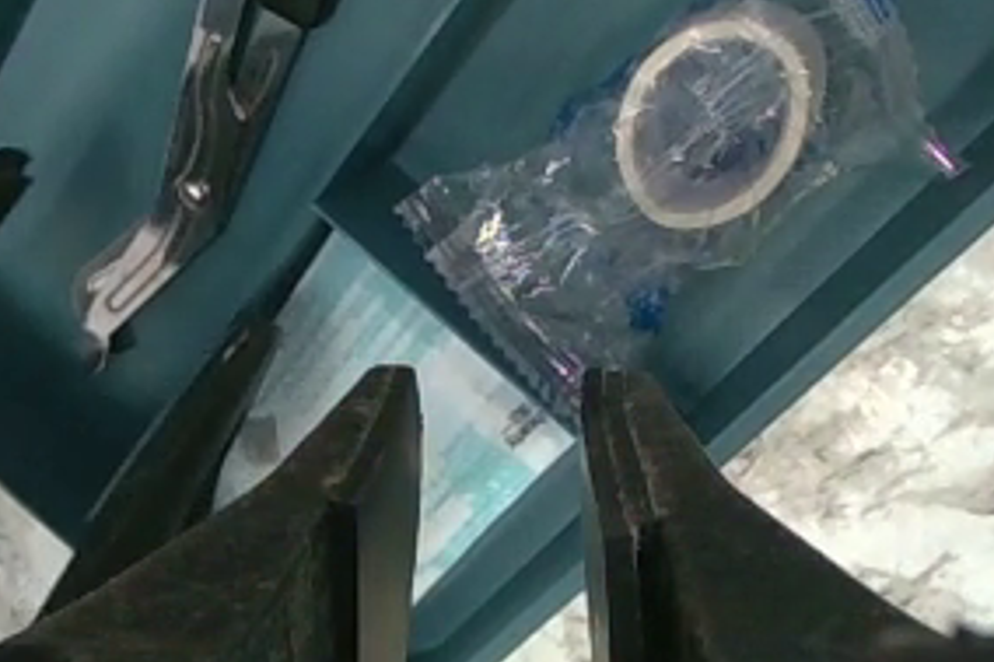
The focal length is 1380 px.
For the bagged tape roll, the width is 2.8 centimeters.
At full length, the bagged tape roll measures close to 3.9 centimeters.
The estimated depth of the bagged tape roll from the camera is 21.0 centimeters.
